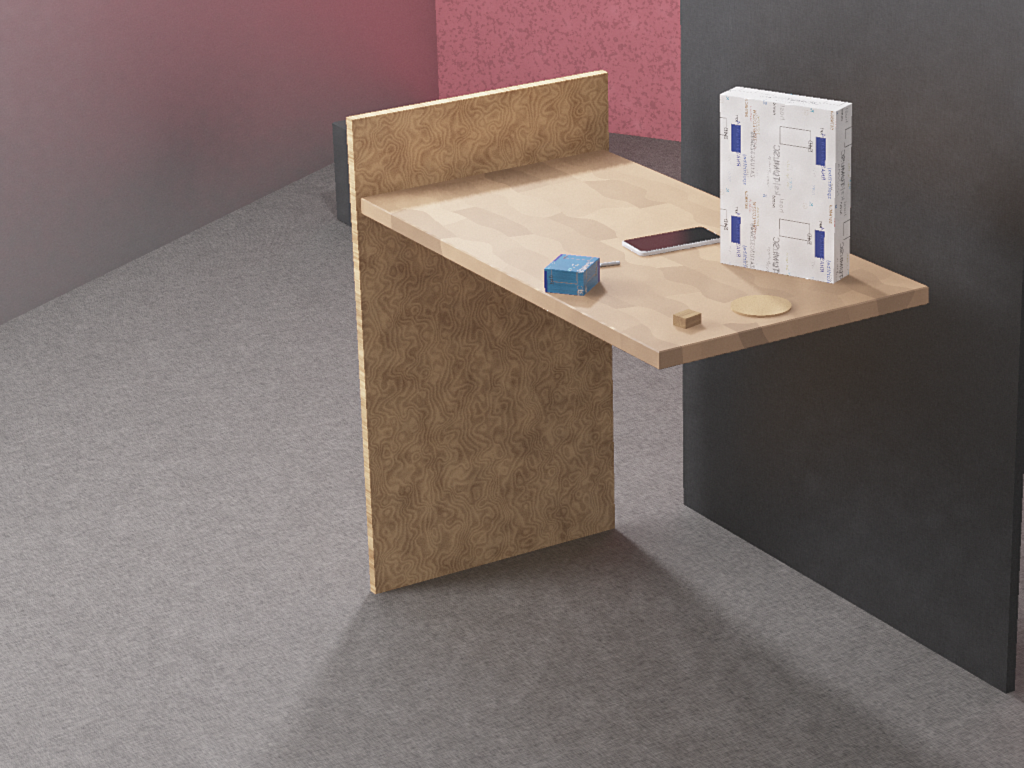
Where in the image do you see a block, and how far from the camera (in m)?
[687, 319], 4.293 m

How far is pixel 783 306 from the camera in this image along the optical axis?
14.330 feet

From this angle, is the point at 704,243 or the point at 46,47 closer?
the point at 704,243

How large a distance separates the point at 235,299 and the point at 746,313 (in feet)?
8.885

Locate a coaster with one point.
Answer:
(760, 306)

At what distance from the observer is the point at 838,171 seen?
441.5cm

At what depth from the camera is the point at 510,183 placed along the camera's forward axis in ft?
16.511

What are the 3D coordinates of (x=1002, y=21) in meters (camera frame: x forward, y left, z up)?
(4.445, -0.780, 0.577)

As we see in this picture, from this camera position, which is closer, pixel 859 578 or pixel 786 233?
pixel 786 233

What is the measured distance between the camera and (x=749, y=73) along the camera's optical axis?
16.682 feet

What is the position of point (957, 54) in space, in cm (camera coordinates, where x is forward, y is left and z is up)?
(456.0, -72.7, 53.8)

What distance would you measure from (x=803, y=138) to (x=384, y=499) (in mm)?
1207

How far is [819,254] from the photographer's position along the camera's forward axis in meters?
4.470

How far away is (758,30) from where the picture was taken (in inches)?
198.10

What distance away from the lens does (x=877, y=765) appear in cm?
458.8

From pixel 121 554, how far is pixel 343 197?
2093 mm

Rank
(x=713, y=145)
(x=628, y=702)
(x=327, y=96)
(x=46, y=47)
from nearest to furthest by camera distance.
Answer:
1. (x=628, y=702)
2. (x=713, y=145)
3. (x=46, y=47)
4. (x=327, y=96)

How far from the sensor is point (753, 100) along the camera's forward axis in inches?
175.18

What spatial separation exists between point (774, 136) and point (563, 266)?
394 millimetres
